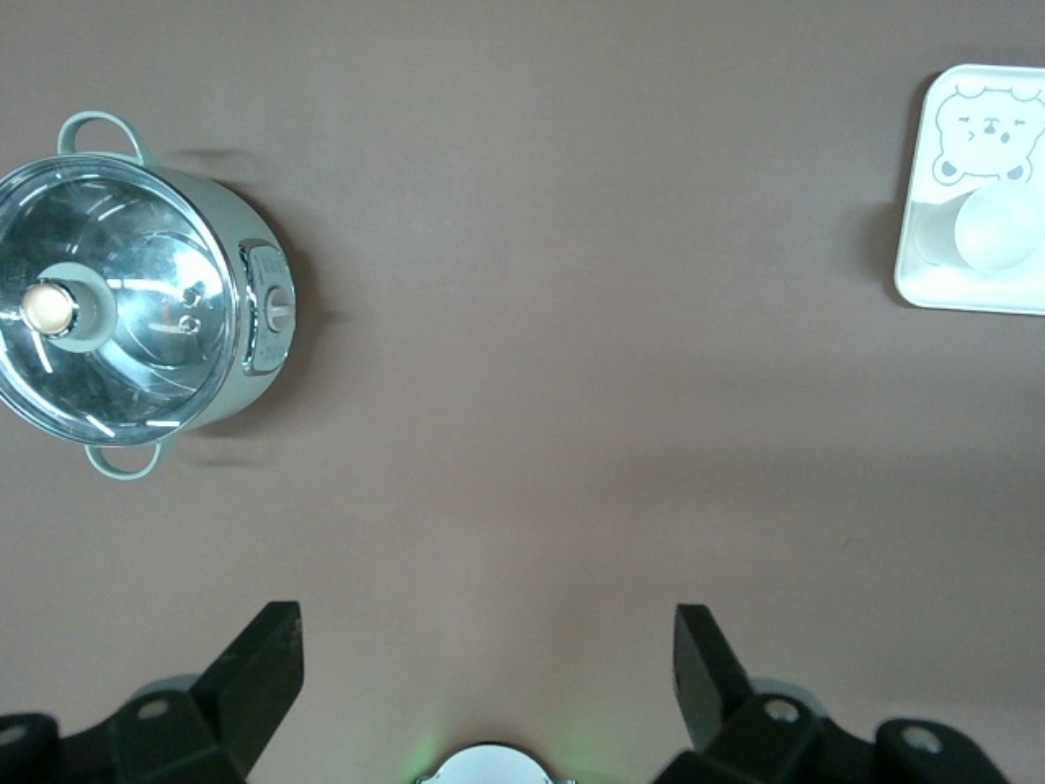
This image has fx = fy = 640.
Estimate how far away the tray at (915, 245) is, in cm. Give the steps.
True span ≈ 22.6 cm
Edges: (969, 64), (969, 311)
Span in the image = 311 − 64 = 247 px
Distance = focal length × true span ÷ span in the image = 640 × 22.6 ÷ 247 = 58.6 cm
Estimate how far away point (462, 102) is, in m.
0.610
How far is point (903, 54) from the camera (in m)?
0.586
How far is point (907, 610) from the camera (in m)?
0.684
